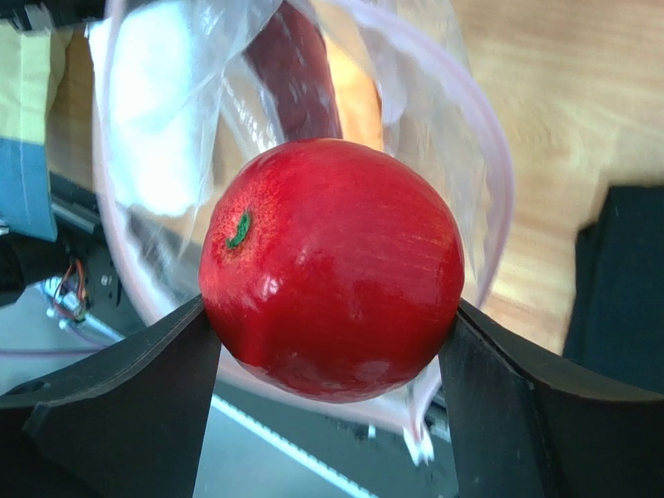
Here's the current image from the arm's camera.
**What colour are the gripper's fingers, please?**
The gripper's fingers are black.

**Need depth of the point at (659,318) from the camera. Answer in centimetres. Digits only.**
25.1

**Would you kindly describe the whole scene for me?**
A dark gripper is holding a shiny, round, tomato-like item above an open, clear plastic bag with a few other things inside. The bag is by a light wooden surface, with a dark item lying on the right. Some wires and equipment can be seen on the left.

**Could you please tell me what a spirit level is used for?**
A spirit level is used to check whether a surface is perfectly horizontal or vertical.

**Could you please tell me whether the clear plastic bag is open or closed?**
It is open.

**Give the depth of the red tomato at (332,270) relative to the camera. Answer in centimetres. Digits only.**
10.3

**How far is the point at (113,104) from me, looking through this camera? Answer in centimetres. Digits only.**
32.6

